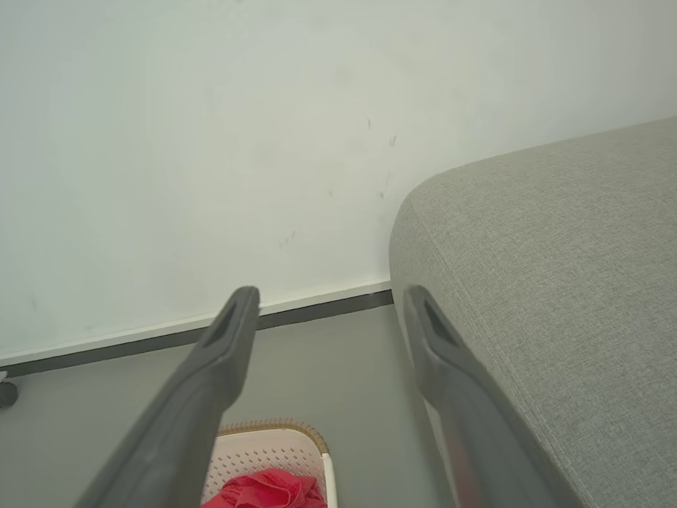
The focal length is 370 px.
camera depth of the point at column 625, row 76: 58.7 centimetres
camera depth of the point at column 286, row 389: 66.8 centimetres
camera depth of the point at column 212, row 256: 72.2 centimetres
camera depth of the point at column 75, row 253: 70.4 centimetres
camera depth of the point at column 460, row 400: 7.0 centimetres
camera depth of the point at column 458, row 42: 56.0 centimetres
